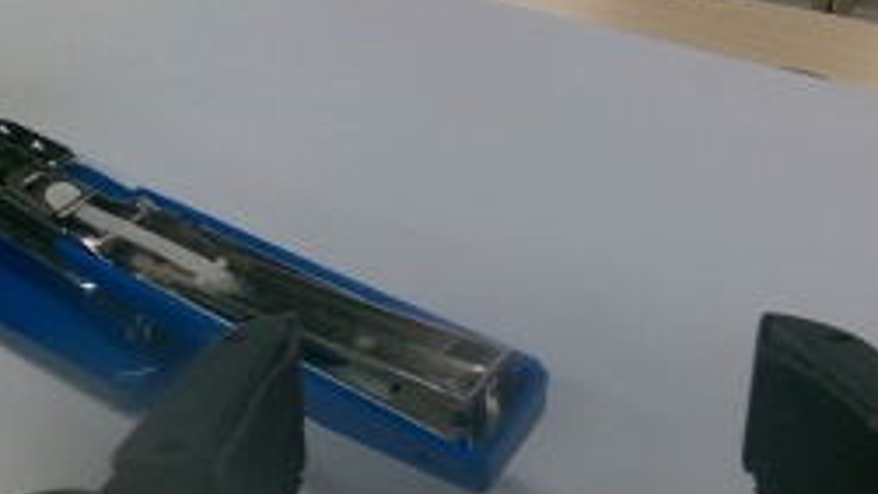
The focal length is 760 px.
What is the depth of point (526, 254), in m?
0.21
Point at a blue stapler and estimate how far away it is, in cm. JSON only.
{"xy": [96, 275], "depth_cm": 16.7}
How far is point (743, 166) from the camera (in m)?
0.23
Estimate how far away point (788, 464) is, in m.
0.09
